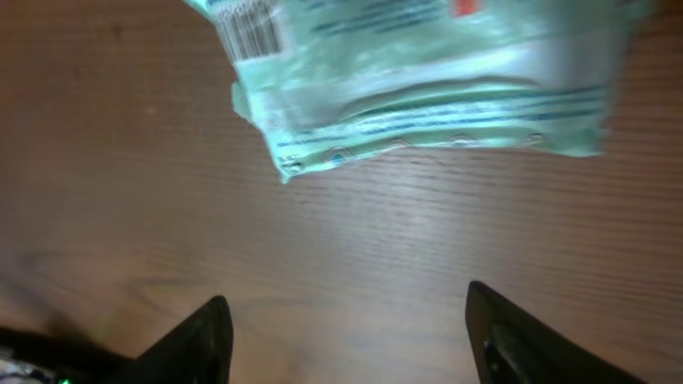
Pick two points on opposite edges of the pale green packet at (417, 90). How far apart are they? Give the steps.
True size ≈ 13.5 cm
Endpoints: (233, 90), (613, 90)
Apparent size = 613 - 233 = 380 px
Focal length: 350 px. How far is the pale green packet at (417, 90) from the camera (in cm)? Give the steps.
Distance = focal length * true size / apparent size = 350 * 13.5 / 380 = 12.4 cm
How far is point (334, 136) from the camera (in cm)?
14.3
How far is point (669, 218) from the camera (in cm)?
12.7
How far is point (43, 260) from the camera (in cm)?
29.3
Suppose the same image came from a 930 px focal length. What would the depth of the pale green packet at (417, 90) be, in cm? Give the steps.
Distance = focal length * true size / apparent size = 930 * 13.5 / 380 = 33.0 cm
